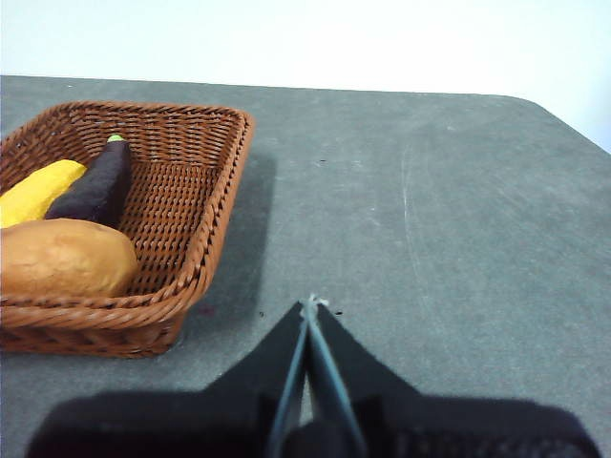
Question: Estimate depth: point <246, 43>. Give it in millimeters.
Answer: Point <246, 43> appears at a camera distance of 677 millimeters.

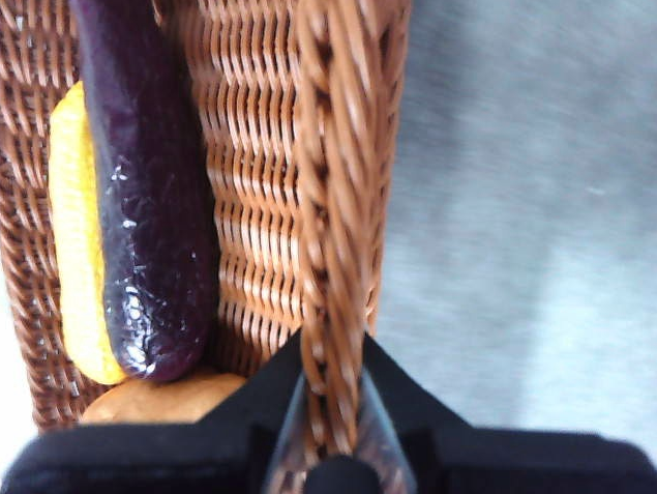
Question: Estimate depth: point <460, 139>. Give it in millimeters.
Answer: Point <460, 139> appears at a camera distance of 151 millimeters.

